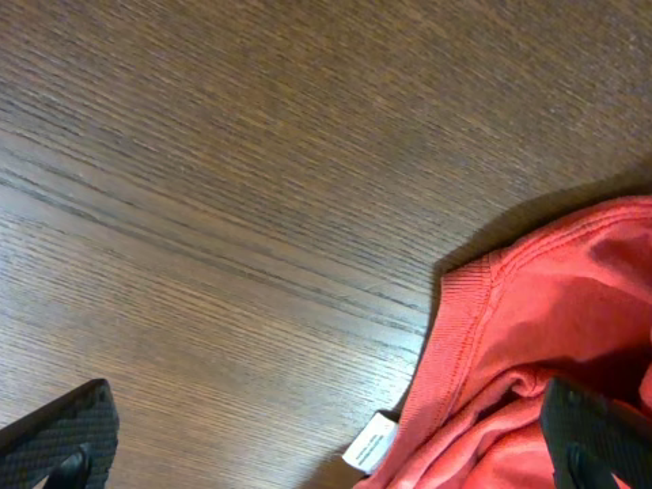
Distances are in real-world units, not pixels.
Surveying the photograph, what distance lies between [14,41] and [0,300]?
95mm

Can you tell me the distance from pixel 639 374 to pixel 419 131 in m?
0.147

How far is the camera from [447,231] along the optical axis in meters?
0.169

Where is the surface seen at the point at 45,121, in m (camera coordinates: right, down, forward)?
(-0.091, -0.040, 0.144)

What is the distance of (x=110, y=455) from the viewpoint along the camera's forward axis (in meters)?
0.095

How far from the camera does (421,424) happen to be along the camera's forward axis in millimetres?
203

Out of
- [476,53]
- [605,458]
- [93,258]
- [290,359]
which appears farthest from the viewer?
[290,359]

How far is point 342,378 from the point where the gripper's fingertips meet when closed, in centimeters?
10.4

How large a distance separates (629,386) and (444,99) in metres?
0.153

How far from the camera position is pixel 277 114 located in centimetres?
14.7

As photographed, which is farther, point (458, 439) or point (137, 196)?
point (458, 439)

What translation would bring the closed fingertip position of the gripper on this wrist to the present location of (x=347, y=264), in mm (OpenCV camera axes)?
(8, -26, 77)

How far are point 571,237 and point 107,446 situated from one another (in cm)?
16.3

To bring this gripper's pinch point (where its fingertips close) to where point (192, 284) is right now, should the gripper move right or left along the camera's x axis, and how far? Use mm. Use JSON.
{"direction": "left", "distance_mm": 52}

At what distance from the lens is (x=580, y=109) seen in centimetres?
15.3

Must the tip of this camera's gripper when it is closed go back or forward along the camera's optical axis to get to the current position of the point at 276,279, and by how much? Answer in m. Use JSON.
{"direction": "forward", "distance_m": 0.078}

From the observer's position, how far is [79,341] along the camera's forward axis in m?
0.179

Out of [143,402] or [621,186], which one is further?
[143,402]

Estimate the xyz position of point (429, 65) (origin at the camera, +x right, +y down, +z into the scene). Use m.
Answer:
(0.034, -0.059, 0.144)

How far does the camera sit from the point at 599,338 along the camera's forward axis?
188 millimetres

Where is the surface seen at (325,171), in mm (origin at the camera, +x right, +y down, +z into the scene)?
(0, -26, 157)

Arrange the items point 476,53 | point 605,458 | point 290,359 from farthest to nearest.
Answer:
1. point 290,359
2. point 476,53
3. point 605,458

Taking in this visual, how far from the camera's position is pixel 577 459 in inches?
3.23

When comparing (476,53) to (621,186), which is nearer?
(476,53)

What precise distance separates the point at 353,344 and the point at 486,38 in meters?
0.126

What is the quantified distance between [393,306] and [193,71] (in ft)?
0.374

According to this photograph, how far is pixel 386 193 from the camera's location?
16.1cm
